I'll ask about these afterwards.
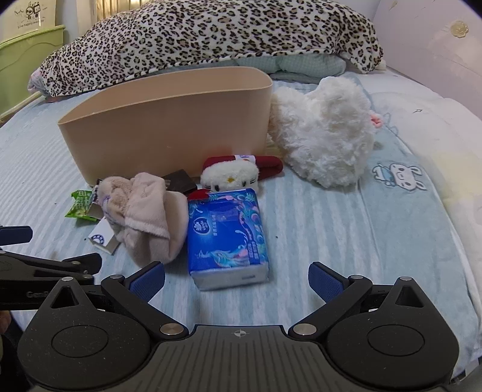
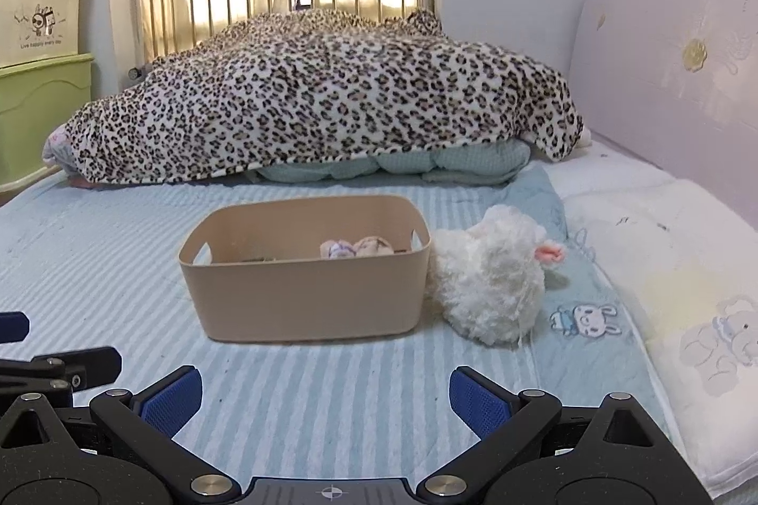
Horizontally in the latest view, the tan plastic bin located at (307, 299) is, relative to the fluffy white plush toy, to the left.
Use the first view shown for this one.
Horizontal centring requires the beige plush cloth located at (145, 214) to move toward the right.
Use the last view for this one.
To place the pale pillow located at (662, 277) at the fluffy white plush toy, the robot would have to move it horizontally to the left in the image.
